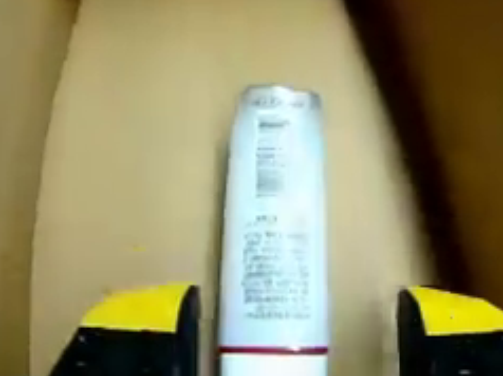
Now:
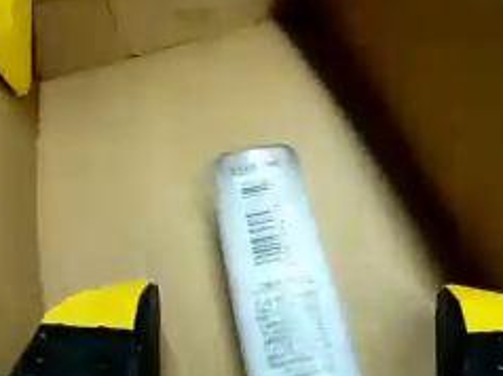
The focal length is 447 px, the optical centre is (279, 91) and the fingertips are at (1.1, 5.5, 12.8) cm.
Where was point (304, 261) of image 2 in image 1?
[302, 203]
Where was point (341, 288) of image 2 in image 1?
[331, 238]
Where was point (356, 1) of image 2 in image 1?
out of view
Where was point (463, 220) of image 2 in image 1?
[462, 199]
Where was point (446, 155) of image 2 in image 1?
[460, 134]
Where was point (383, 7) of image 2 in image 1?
out of view
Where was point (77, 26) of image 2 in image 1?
out of view
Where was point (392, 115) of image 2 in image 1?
[418, 85]
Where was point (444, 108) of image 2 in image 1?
[472, 91]
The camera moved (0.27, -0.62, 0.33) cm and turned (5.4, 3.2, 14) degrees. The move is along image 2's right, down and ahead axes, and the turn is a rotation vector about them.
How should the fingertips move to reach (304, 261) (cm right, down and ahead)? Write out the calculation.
In image 1: (302, 203)
Lens distortion: too large to triangulate
Depth by eye: about 11.1 cm
Right of the camera: about 0.7 cm
Down from the camera: about 4.4 cm
Offset = (right, down, depth) - fingertips = (0.7, 4.4, 11.1) - (1.1, 5.5, 12.8) = (-0.4, -1.1, -1.7) cm
Is that point where the fingertips would close? maybe
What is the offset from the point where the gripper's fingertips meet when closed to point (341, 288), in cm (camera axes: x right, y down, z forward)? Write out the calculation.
In image 1: (331, 238)
Lens distortion: too large to triangulate
Depth by eye: about 13.7 cm
Right of the camera: about 2.1 cm
Down from the camera: about 6.5 cm
Offset = (right, down, depth) - fingertips = (2.1, 6.5, 13.7) - (1.1, 5.5, 12.8) = (1.0, 1.0, 0.9) cm
Is that point where the fingertips would close? maybe
